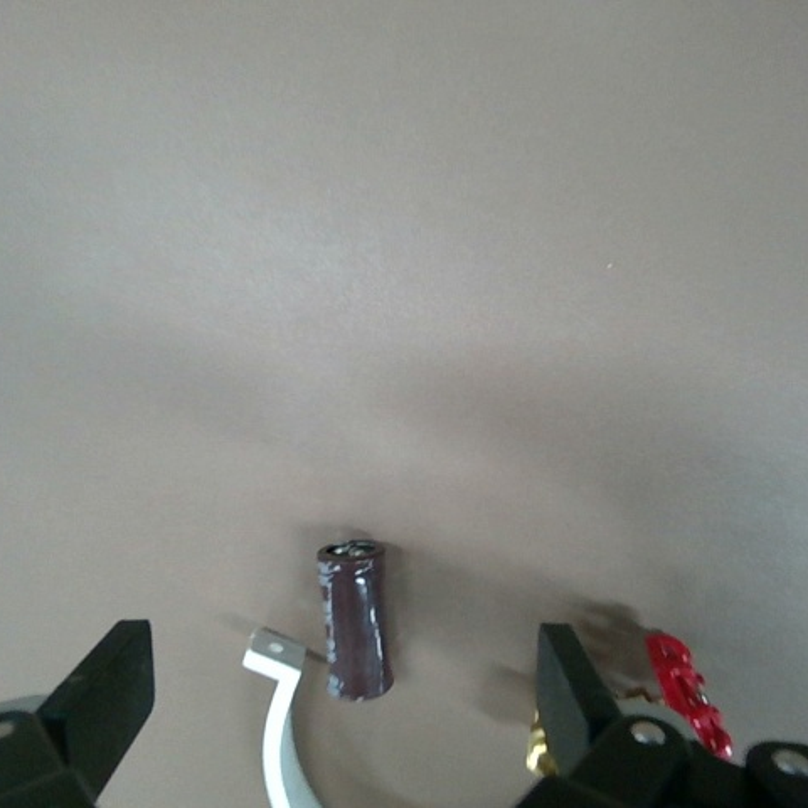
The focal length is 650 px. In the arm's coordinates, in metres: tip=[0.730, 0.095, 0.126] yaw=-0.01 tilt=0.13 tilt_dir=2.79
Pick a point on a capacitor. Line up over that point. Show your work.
Capacitor: pixel (354, 618)
Where the gripper would land: (398, 536)
Gap right in the picture ≈ -0.017 m
Gap up in the picture ≈ -0.028 m
Picture right, in the arm's axes = (cos(yaw), sin(yaw)) = (cos(-0.01), sin(-0.01)) = (1.000, -0.010)
Picture up, in the arm's axes = (-sin(yaw), cos(yaw)) = (0.010, 1.000)
Move = gap right * picture right + gap up * picture up = -0.017 * (1.000, -0.010) + (-0.028) * (0.010, 1.000) = (-0.017, -0.028) m
Goal = tip + move = (0.730, 0.095) + (-0.017, -0.028) = (0.713, 0.067) m
Distance to move = sqrt((-0.017)^2 + (-0.028)^2) = 0.033 m
Lined up already (within 0.02 m)? 0.033 >= 0.02, so no
